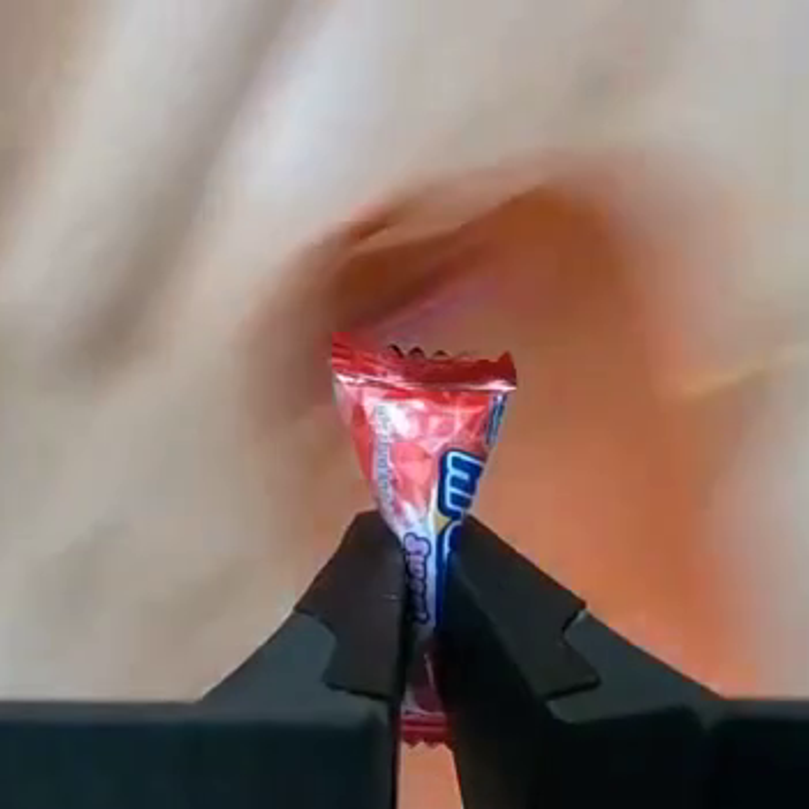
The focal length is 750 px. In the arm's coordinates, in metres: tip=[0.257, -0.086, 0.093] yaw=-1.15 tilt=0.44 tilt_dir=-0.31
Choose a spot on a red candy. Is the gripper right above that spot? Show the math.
Red candy: pixel (420, 402)
Going straight down, the gripper lands at: (275, 479)
Gap right in the image ~ -0.005 m (measured parallel to the ground, though from here the point appears right of the landing spot)
Gap up in the image ~ 0.022 m
Image right, in the arm's axes = (cos(yaw), sin(yaw)) = (cos(-1.15), sin(-1.15)) = (0.408, -0.913)
Image up, in the arm's axes = (-sin(yaw), cos(yaw)) = (0.913, 0.408)
Move = gap right * image right + gap up * image up = -0.005 * (0.408, -0.913) + 0.022 * (0.913, 0.408) = (0.018, 0.014) m
Goal = tip + move = (0.257, -0.086) + (0.018, 0.014) = (0.275, -0.072) m
Length of the move = sqrt(0.018**2 + 0.014**2) = 0.023 m
Lined up (within 0.02 m)? 0.023 >= 0.02, so no
